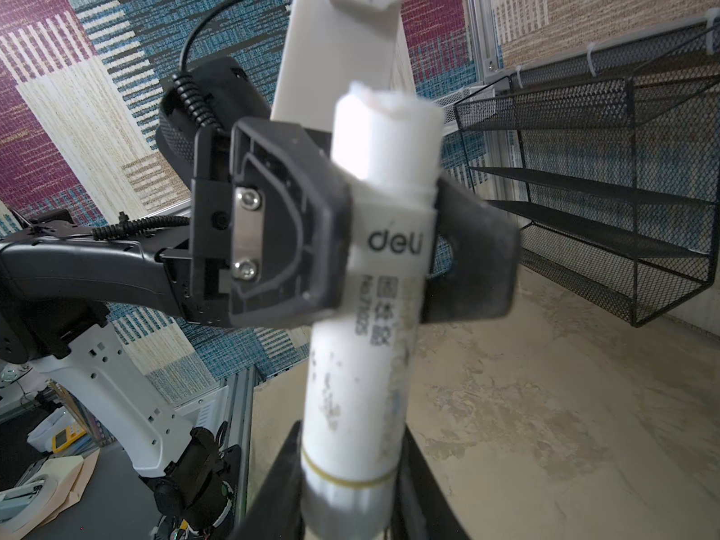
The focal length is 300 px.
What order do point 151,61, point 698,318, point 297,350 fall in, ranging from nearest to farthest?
1. point 698,318
2. point 151,61
3. point 297,350

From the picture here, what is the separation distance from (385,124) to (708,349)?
62.9 cm

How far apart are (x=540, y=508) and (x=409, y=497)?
1.343ft

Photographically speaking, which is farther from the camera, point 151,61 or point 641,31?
point 151,61

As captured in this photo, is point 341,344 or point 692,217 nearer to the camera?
point 341,344

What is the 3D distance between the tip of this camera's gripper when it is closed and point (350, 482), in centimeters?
3.3

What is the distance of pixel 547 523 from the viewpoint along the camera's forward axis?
343 mm

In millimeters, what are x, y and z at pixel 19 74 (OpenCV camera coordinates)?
(-559, -300, 472)

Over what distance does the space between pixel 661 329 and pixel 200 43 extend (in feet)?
2.894

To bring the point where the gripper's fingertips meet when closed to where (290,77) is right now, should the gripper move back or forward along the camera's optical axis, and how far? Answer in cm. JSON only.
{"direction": "forward", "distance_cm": 2.0}

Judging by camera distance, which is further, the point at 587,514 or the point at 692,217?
the point at 692,217

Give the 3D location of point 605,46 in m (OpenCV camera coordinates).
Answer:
(0.324, -0.277, 0.411)

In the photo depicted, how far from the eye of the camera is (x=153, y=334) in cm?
68.1

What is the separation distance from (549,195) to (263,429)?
72.2cm

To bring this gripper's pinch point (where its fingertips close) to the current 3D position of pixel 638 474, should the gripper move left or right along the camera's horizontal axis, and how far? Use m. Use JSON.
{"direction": "right", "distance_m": 0.315}

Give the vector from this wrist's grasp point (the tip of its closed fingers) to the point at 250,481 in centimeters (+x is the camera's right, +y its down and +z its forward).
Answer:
(-17.9, 28.1, 40.8)

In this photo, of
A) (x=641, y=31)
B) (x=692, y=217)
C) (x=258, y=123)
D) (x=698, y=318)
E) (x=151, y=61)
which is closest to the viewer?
(x=258, y=123)

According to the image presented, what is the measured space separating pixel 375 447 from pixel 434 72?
73.7 cm

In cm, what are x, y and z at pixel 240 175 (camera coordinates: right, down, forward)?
(-3.8, -2.8, 9.4)

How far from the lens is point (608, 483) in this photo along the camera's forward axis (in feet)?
1.166

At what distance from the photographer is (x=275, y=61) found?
1.842 ft

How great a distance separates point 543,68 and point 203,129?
59.8 centimetres

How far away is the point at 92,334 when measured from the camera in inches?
13.53

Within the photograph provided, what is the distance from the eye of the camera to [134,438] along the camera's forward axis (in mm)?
373

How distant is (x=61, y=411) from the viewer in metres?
0.804

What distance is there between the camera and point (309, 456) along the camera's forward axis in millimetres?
67

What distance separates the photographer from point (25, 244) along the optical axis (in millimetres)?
231
